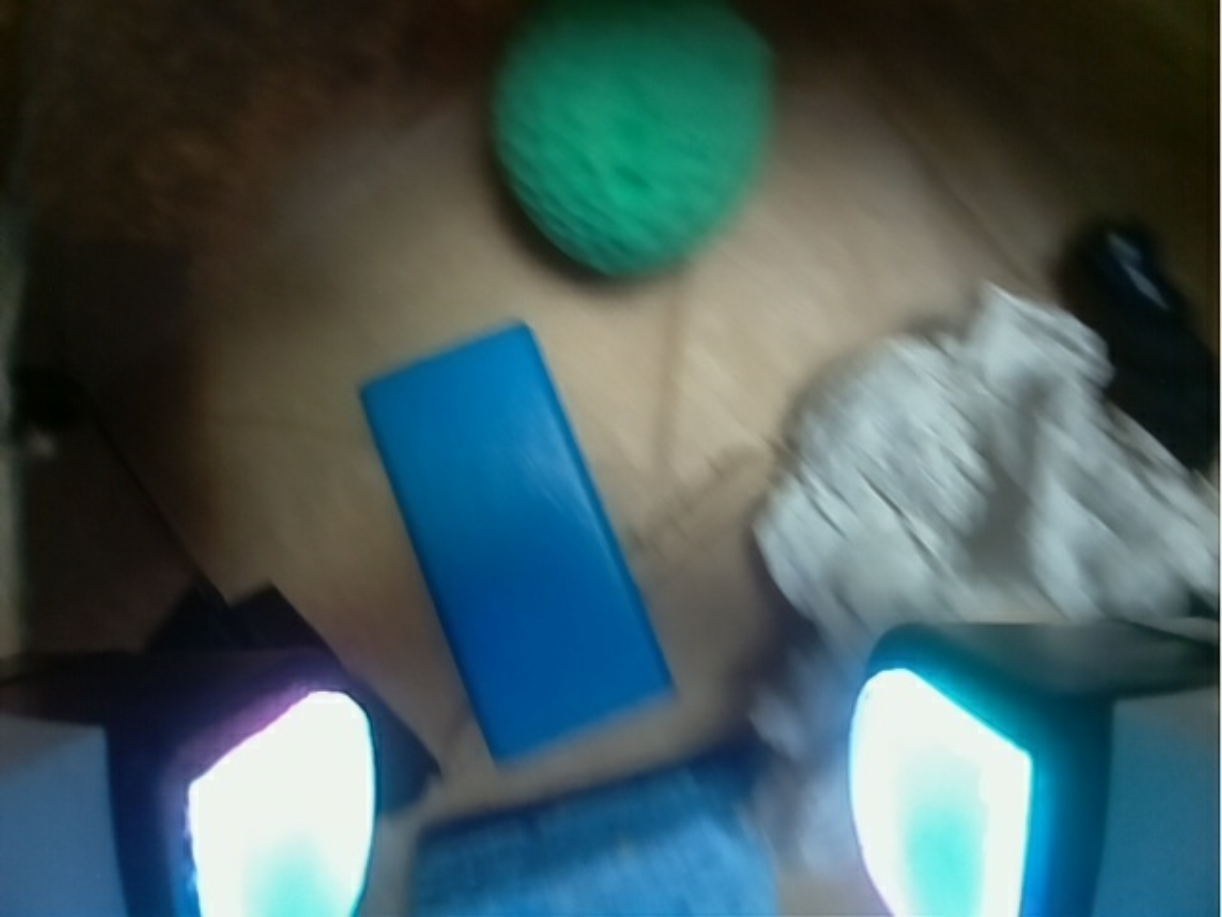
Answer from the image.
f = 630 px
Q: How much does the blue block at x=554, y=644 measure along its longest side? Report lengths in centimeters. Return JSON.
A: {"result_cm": 5.8}
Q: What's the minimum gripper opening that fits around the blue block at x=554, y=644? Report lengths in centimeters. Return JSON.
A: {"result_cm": 2.7}
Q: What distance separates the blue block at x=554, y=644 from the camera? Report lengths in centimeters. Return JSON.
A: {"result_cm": 9.2}
